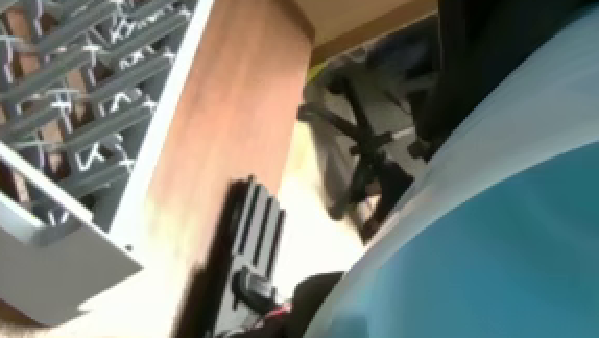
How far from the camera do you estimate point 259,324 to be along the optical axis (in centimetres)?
53.2

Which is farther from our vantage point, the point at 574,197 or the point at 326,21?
the point at 326,21

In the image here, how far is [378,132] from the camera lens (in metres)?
2.73

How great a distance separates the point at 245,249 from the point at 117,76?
0.19 m

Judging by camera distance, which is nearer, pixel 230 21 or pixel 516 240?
pixel 516 240

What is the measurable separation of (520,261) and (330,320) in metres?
0.06

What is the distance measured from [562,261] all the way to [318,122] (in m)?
2.80

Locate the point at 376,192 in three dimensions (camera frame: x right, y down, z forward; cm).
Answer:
(31.2, 9.4, 270.7)

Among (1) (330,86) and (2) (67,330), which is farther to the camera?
(1) (330,86)

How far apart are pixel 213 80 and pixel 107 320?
290mm

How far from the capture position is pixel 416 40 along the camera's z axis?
8.526 feet

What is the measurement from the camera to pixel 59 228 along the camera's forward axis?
1.242 ft

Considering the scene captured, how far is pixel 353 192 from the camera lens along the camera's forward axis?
2.74 metres

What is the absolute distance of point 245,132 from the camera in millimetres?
712

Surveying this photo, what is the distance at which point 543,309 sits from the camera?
129 millimetres

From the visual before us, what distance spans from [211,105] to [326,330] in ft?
1.97

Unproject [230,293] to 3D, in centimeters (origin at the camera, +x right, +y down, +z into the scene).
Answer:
(-5.5, 10.1, 56.2)

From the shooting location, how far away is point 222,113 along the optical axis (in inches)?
27.06

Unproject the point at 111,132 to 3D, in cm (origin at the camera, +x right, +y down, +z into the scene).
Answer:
(-12.8, -2.5, 47.0)

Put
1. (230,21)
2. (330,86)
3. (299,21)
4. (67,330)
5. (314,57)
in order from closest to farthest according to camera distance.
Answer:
(67,330), (230,21), (299,21), (314,57), (330,86)

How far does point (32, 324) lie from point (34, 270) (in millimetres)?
57

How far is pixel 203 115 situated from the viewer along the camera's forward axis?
2.173 ft

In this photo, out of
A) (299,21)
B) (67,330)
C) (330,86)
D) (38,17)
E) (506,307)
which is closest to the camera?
(506,307)
